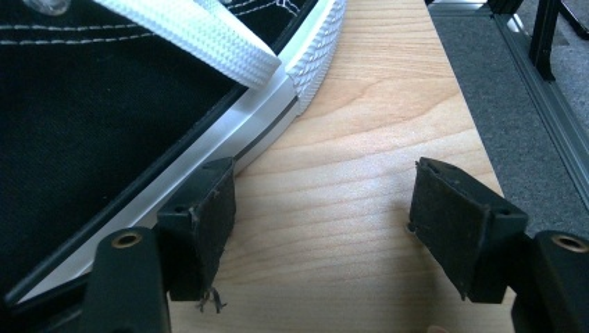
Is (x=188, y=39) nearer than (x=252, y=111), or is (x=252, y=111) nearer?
(x=188, y=39)

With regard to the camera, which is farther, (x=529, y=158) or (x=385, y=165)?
(x=529, y=158)

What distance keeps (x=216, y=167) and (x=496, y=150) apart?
3.215 ft

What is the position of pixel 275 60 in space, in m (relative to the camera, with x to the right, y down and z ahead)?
(-0.005, -0.031, 0.089)

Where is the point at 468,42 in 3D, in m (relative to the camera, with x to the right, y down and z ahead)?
(0.631, -0.448, 1.082)

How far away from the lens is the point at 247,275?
98mm

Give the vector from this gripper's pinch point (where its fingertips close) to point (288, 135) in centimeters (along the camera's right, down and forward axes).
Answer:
(-1.1, -1.9, 1.2)

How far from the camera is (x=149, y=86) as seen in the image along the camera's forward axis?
79 millimetres

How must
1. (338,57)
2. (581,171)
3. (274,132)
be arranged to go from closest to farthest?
(274,132) < (338,57) < (581,171)

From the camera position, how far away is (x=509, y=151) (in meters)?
0.858

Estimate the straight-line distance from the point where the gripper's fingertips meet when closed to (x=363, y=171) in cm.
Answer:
1.9

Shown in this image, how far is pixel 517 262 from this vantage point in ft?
0.209

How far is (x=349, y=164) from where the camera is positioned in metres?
0.118

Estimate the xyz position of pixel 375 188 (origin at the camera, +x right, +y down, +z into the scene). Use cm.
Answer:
(3.0, 0.8, 11.3)

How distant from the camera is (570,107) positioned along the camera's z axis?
0.933 meters

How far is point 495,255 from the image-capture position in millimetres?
64

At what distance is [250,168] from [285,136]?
0.065ft

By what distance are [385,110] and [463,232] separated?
7.3 cm

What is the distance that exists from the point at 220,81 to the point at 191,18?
0.084 feet

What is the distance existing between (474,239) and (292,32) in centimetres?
8.5

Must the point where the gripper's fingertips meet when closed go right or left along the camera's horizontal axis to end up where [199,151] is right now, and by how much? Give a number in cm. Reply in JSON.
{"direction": "left", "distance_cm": 3.8}

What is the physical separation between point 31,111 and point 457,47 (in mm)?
1257

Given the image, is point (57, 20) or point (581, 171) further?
point (581, 171)

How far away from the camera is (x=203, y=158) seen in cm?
9.2

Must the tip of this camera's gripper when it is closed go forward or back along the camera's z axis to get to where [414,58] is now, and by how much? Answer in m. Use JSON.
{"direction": "forward", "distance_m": 0.033}

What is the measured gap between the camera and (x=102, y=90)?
7.3cm

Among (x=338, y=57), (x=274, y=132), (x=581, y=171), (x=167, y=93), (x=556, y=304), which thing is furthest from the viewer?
(x=581, y=171)
